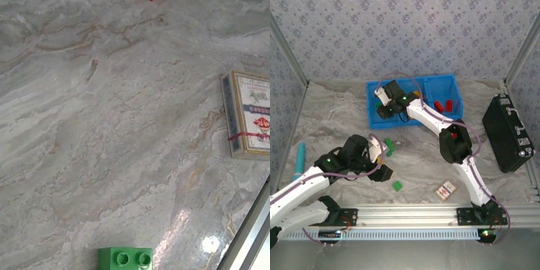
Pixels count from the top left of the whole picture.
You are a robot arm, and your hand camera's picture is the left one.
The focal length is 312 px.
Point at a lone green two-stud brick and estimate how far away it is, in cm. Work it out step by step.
Position in the image: (124, 268)
Edge pixels: (96, 269), (152, 269)
Span in the image = 152 - 96 = 56 px
Actual span ~ 4.1 cm
Depth = focal length * actual span / span in the image = 312 * 4.1 / 56 = 22.8 cm
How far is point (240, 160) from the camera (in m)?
0.31
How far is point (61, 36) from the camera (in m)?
0.27
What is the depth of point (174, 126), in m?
0.29
